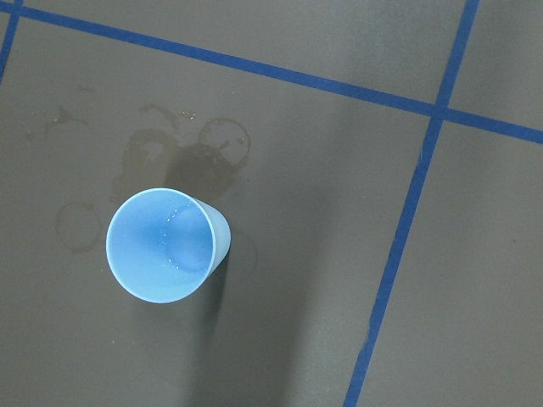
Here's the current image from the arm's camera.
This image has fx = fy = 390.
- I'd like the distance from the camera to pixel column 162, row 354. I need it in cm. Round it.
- The depth is 34 cm.
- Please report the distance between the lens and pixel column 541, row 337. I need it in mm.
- About 302 mm from the camera.
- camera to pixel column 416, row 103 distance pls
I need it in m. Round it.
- Approximately 0.32 m.
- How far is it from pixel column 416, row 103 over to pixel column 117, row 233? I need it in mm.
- Straight line: 251 mm.
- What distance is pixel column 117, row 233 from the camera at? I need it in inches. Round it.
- Maybe 11 in.
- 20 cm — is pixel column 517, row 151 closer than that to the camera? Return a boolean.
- False
